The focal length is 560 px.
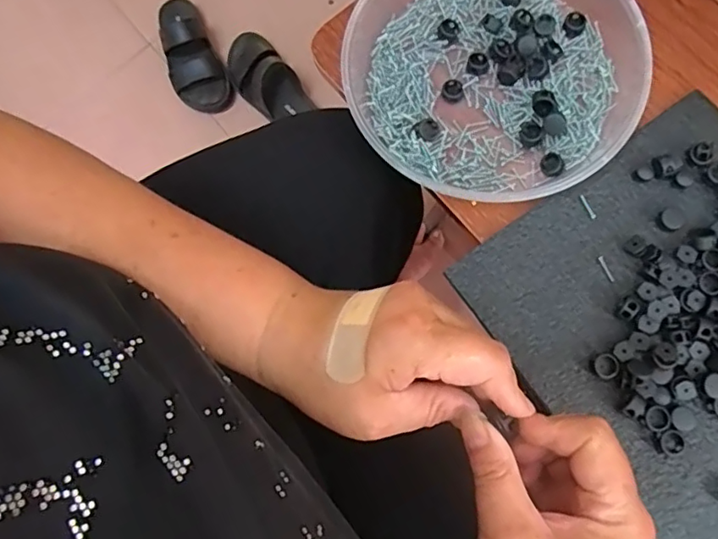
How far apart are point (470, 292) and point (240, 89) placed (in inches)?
30.34

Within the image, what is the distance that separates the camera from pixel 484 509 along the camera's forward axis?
24.6 centimetres

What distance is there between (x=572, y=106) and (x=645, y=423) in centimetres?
24.5

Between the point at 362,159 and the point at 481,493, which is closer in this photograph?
the point at 481,493

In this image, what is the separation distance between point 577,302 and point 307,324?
0.23 metres

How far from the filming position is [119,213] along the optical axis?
0.28 meters

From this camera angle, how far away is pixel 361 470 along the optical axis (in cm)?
38.9

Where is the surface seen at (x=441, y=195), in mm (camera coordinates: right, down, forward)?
(61, -55, 410)

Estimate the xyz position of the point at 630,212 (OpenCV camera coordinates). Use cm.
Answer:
(20.5, -4.4, 41.9)

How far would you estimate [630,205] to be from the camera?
1.380 ft

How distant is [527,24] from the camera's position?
0.46 meters

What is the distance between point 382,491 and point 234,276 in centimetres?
19.7

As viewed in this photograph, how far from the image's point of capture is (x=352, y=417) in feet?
0.84

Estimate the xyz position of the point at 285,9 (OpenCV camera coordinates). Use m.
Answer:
(-0.193, -0.686, 1.479)

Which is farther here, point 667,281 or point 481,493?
point 667,281

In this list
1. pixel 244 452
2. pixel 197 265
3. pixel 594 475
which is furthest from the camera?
pixel 197 265

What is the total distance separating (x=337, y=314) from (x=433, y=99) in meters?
0.26

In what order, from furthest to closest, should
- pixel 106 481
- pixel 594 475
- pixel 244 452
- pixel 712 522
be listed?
pixel 712 522
pixel 594 475
pixel 244 452
pixel 106 481

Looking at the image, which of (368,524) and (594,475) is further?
(368,524)

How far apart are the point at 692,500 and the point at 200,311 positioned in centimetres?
34.3

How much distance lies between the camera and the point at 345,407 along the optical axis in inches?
10.02

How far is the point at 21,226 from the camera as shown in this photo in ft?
0.87

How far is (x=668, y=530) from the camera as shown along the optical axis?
0.37 metres
